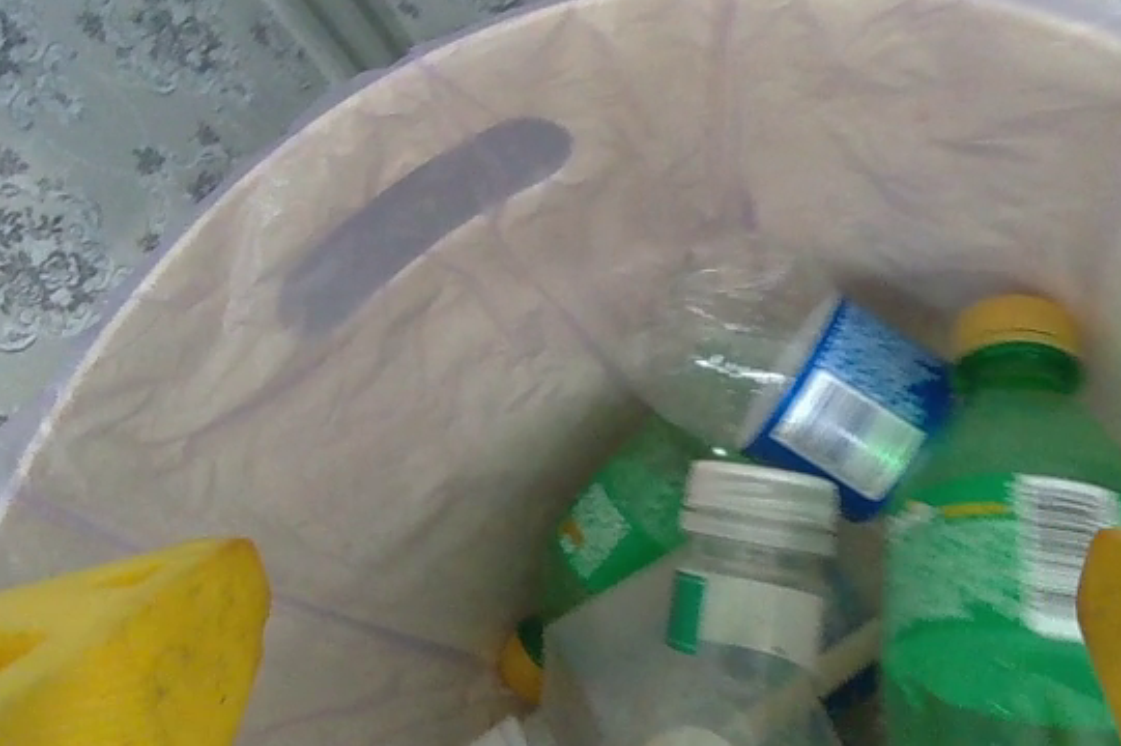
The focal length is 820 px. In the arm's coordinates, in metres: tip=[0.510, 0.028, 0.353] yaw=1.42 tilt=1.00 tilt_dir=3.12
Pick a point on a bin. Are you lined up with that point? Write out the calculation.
Bin: pixel (668, 108)
Where the gripper would land if lowered vertically: (773, 676)
Offset right in the image ~ -0.012 m
Offset up in the image ~ 0.128 m
Image right, in the arm's axes = (cos(yaw), sin(yaw)) = (cos(1.42), sin(1.42)) = (0.150, 0.989)
Image up, in the arm's axes = (-sin(yaw), cos(yaw)) = (-0.989, 0.150)
Move = offset right * image right + offset up * image up = -0.012 * (0.150, 0.989) + 0.128 * (-0.989, 0.150) = (-0.128, 0.007) m
Target = tip + move = (0.510, 0.028) + (-0.128, 0.007) = (0.382, 0.035) m
Distance to move = sqrt((-0.128)**2 + 0.007**2) = 0.128 m
Lined up (within 0.02 m)? 0.128 >= 0.02, so no
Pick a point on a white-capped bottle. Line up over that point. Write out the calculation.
White-capped bottle: pixel (753, 575)
Where the gripper would land if lowered vertically: (773, 676)
Offset right in the image ~ -0.002 m
Offset up in the image ~ 0.023 m
Image right, in the arm's axes = (cos(yaw), sin(yaw)) = (cos(1.42), sin(1.42)) = (0.150, 0.989)
Image up, in the arm's axes = (-sin(yaw), cos(yaw)) = (-0.989, 0.150)
Move = offset right * image right + offset up * image up = -0.002 * (0.150, 0.989) + 0.023 * (-0.989, 0.150) = (-0.023, 0.001) m
Target = tip + move = (0.510, 0.028) + (-0.023, 0.001) = (0.487, 0.029) m
Distance to move = sqrt((-0.023)**2 + 0.001**2) = 0.023 m
Already lined up (within 0.02 m)? 0.023 >= 0.02, so no
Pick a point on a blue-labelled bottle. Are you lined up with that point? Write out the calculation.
Blue-labelled bottle: pixel (831, 398)
Where the gripper would land if lowered vertically: (773, 676)
Offset right in the image ~ 0.021 m
Offset up in the image ~ 0.065 m
Image right, in the arm's axes = (cos(yaw), sin(yaw)) = (cos(1.42), sin(1.42)) = (0.150, 0.989)
Image up, in the arm's axes = (-sin(yaw), cos(yaw)) = (-0.989, 0.150)
Move = offset right * image right + offset up * image up = 0.021 * (0.150, 0.989) + 0.065 * (-0.989, 0.150) = (-0.061, 0.031) m
Target = tip + move = (0.510, 0.028) + (-0.061, 0.031) = (0.449, 0.059) m
Distance to move = sqrt((-0.061)**2 + 0.031**2) = 0.068 m
Lined up (within 0.02 m)? 0.068 >= 0.02, so no
